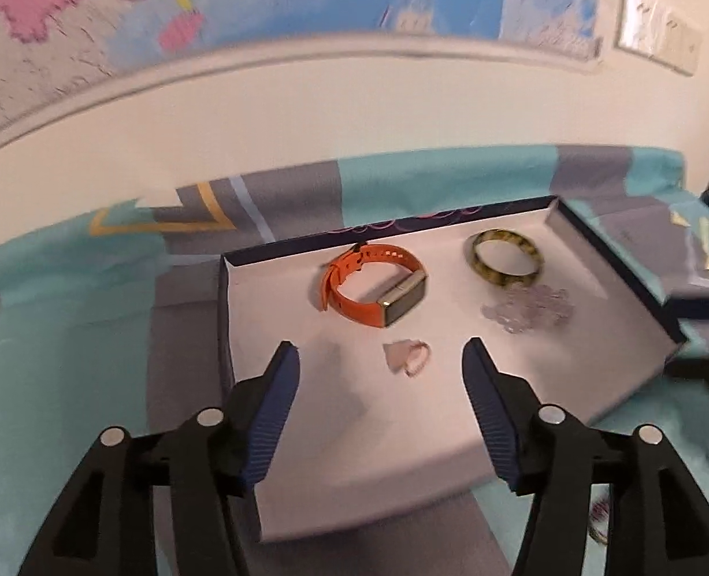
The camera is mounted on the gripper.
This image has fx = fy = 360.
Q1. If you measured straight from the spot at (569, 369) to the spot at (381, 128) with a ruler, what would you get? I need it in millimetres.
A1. 248 millimetres

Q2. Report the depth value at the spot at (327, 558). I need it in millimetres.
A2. 136 millimetres

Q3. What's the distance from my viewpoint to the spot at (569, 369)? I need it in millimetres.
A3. 201 millimetres

